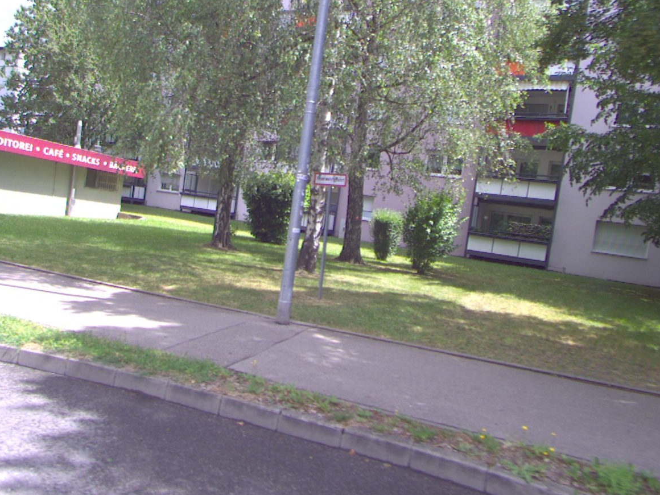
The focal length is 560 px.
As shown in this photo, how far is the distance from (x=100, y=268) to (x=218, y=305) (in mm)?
3188

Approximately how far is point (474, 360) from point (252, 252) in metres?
11.5

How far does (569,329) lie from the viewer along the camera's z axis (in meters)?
10.3

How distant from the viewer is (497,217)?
31196 millimetres

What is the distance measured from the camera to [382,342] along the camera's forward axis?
276 inches

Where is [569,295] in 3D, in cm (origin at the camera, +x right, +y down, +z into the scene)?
(677, 132, 1687)

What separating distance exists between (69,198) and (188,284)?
19020 millimetres

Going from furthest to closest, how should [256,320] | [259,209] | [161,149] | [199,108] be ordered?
[259,209] > [199,108] > [161,149] > [256,320]

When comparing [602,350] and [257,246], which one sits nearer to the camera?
[602,350]

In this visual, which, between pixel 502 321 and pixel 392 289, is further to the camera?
pixel 392 289

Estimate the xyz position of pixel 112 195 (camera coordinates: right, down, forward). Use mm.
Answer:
(-11189, -2560, 27845)

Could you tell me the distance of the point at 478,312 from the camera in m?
11.0

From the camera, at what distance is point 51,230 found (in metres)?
16.1

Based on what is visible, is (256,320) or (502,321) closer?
(256,320)

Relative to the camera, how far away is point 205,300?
8263 mm

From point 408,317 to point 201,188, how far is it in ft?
107

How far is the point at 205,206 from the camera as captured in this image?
36.9m

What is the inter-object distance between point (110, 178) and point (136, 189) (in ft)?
41.9

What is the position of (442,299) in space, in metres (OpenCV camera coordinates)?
(2.30, 1.04, 11.99)

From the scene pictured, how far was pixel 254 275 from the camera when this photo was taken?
462 inches

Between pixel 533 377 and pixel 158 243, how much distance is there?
12.2m

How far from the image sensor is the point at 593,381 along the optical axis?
638cm

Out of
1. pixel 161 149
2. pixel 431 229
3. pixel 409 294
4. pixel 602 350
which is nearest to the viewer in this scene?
pixel 161 149
